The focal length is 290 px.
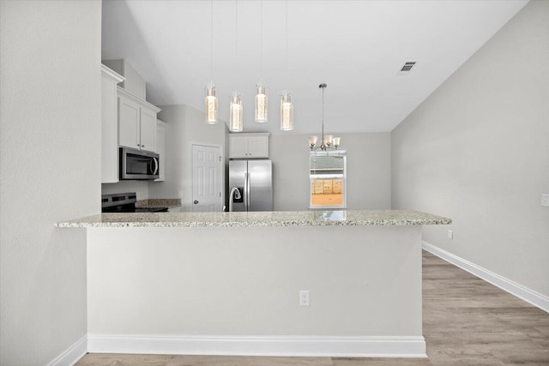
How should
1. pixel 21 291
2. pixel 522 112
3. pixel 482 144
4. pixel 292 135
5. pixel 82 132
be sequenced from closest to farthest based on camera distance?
pixel 21 291 < pixel 82 132 < pixel 522 112 < pixel 482 144 < pixel 292 135

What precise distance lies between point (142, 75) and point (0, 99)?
255cm

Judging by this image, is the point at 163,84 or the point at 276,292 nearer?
the point at 276,292

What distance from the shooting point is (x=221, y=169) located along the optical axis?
516 cm

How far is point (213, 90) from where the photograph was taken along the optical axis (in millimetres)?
1928

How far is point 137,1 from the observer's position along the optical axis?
267cm

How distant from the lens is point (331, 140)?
405cm

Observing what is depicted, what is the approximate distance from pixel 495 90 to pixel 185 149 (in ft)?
13.3

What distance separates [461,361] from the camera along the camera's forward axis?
73.6 inches

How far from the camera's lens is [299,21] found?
294 centimetres

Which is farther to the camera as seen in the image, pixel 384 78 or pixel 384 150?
pixel 384 150

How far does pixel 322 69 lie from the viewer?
378 centimetres

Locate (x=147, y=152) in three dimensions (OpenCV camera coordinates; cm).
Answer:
(-156, -38, 352)

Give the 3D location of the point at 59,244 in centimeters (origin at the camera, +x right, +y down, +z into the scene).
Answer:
(-132, 38, 176)

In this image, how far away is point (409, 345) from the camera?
1903mm

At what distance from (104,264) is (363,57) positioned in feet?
11.4

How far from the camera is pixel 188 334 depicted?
198cm

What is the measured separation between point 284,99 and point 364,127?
4245 millimetres

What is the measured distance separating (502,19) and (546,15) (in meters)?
0.48

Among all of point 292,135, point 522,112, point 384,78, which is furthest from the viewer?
point 292,135

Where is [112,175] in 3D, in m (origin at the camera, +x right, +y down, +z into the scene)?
(-1.44, -0.07, 2.54)

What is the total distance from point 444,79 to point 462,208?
1.86 m
